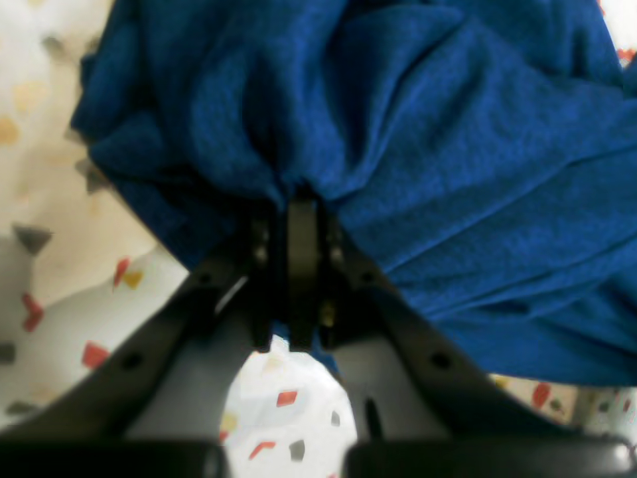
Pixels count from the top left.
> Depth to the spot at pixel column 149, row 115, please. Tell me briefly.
10.4 cm, roughly.
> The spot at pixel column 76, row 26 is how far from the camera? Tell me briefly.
10.3 cm, roughly.
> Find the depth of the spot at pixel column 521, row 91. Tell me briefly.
Around 15.2 cm.
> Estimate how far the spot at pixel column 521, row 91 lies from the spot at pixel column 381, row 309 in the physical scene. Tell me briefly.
About 12.4 cm.
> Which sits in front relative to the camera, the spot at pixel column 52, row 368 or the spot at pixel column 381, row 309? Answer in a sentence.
That would be the spot at pixel column 381, row 309.
